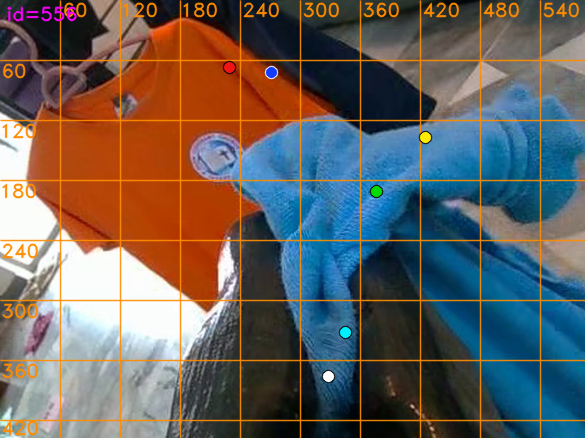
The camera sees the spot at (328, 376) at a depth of 6.1 cm.
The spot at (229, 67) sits 60.7 cm from the camera.
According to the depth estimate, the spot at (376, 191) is 7.8 cm from the camera.
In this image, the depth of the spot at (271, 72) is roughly 61.7 cm.
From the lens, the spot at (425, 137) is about 8.7 cm away.
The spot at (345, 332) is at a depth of 6.3 cm.
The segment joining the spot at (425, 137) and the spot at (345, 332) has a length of 4.1 cm.
